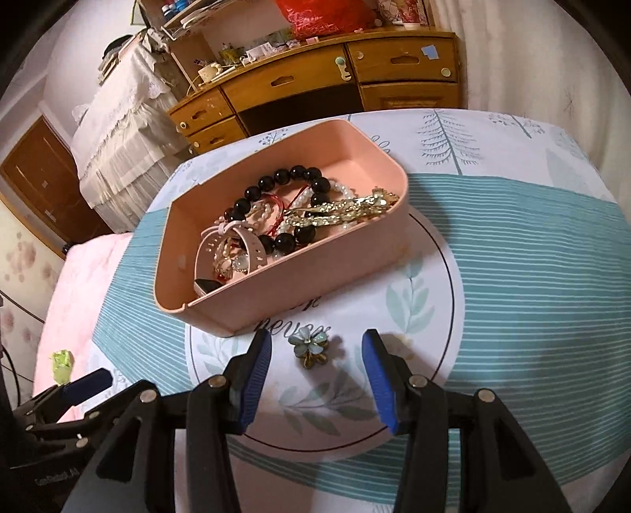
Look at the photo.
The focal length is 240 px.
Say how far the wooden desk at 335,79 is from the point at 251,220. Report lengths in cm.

72.1

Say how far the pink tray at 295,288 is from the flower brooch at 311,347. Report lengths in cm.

3.5

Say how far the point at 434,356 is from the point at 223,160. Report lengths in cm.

34.8

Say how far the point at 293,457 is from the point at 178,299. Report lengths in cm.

13.0

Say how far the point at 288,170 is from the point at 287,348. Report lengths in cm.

15.4

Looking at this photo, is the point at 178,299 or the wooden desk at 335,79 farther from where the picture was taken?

wooden desk at 335,79

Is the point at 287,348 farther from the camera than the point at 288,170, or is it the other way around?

point at 288,170

